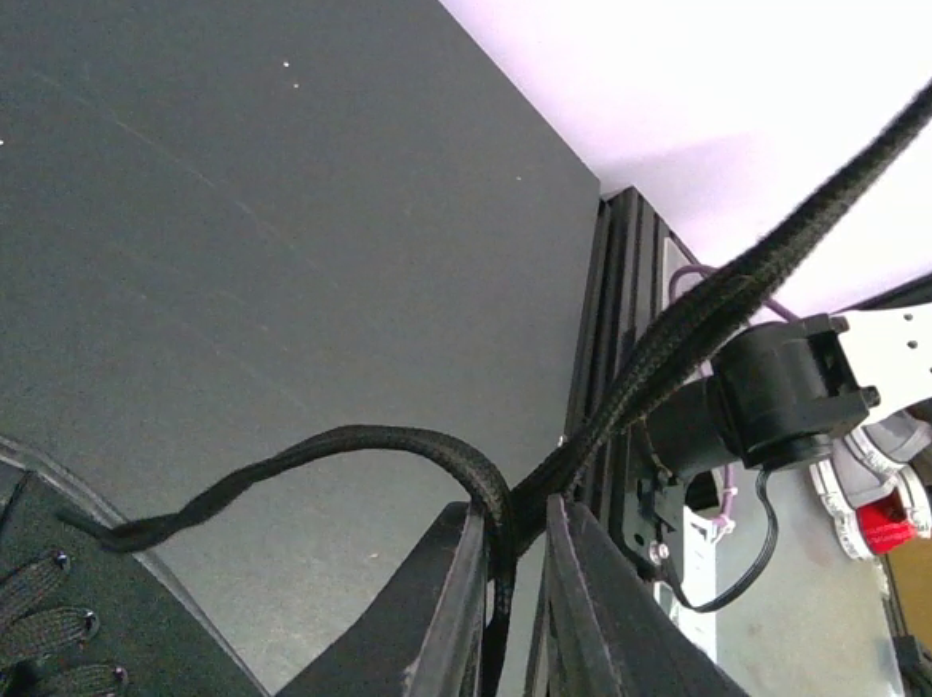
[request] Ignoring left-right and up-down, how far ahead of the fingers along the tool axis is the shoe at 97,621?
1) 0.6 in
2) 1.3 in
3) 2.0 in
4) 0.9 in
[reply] 2
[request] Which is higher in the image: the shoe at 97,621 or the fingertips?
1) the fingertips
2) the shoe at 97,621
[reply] 1
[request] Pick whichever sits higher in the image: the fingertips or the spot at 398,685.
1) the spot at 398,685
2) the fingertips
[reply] 2
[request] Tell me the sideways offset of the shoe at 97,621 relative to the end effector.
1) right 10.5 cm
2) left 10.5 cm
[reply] 2
